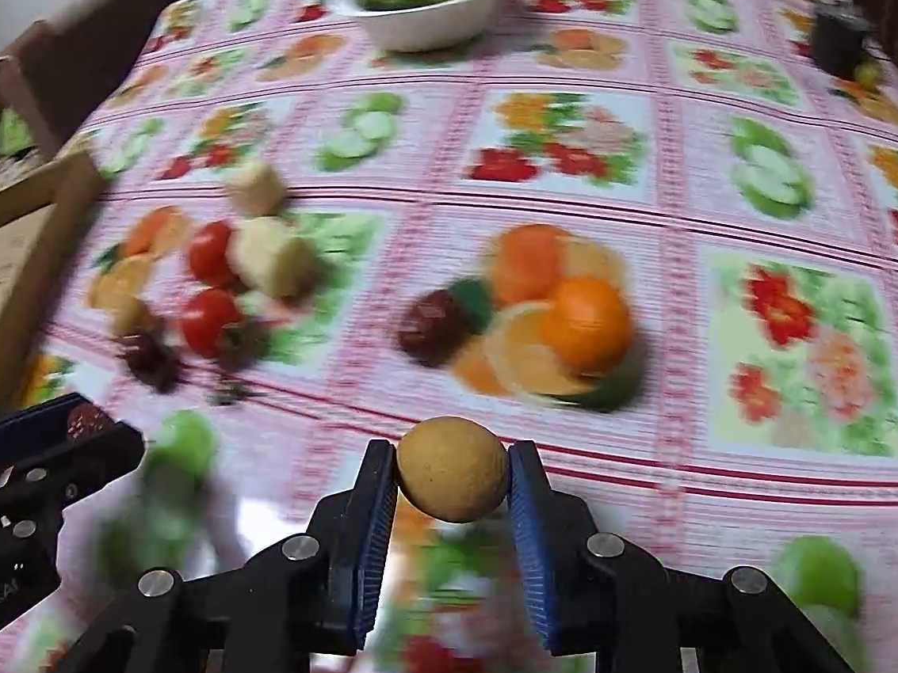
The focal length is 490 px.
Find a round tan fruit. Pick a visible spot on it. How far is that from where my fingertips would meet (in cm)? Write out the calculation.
Where the fingertips would meet: pixel (452, 463), depth ≈ 12.9 cm
Round tan fruit: pixel (451, 477), depth ≈ 10.9 cm
Forward = object depth - fingertip depth = 10.9 - 12.9 = -2.0 cm
Right of the fingertips ≈ 0.0 cm
Down from the fingertips ≈ -0.2 cm
Distance = √(forward² + right² + down²) = √((-2.0)² + 0.0² + (-0.2)²) = 2.0 cm
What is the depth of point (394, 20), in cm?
29.6
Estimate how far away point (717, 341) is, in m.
0.172
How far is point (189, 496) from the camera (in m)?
0.168
